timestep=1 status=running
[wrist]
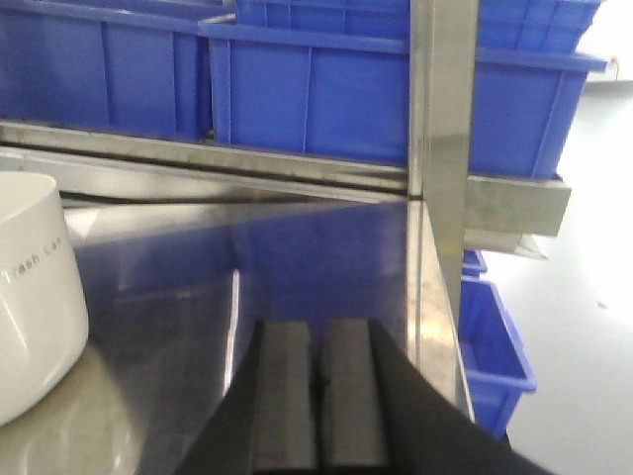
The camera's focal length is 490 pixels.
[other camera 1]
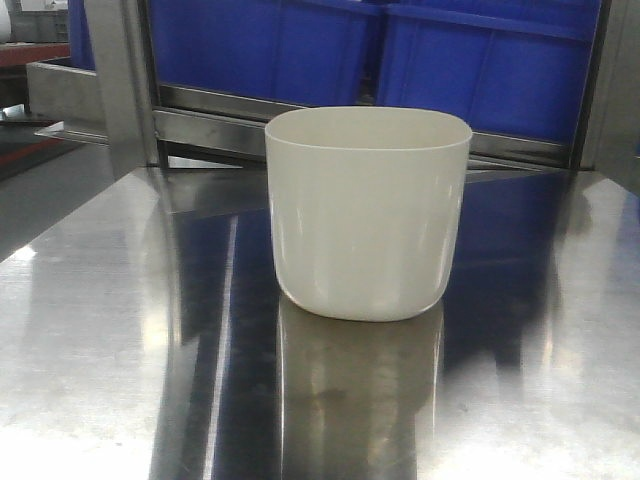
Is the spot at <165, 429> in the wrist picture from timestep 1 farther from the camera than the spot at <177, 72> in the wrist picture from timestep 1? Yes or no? No
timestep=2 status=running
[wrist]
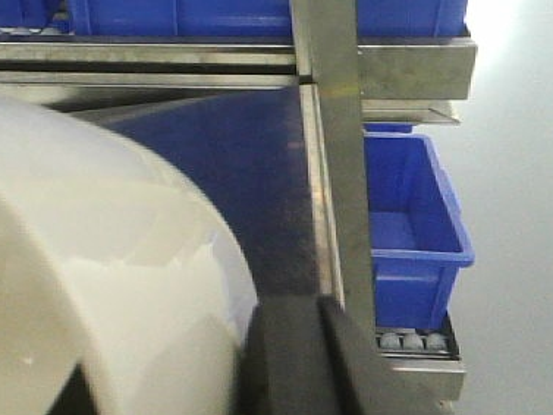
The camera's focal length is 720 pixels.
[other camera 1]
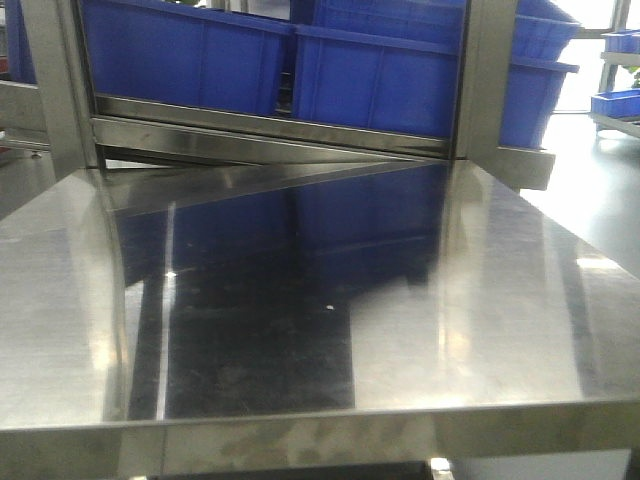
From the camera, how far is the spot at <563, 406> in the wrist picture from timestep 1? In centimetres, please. About 118.4 cm
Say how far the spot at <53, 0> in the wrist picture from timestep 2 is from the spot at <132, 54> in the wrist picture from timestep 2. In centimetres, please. About 15.3 cm
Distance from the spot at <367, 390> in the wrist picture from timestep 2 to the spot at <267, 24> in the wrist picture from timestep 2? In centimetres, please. About 70.6 cm
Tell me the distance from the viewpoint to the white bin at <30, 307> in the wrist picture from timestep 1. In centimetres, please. About 27.0 cm
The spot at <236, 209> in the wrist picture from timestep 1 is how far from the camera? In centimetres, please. About 54.8 cm
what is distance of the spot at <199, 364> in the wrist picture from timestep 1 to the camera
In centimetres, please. About 31.0 cm
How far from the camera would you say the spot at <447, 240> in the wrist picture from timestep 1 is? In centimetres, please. About 54.6 cm
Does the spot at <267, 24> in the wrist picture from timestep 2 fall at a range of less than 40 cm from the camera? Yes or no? No
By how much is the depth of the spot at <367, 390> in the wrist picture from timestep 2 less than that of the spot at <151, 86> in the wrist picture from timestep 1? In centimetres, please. 56.6 cm
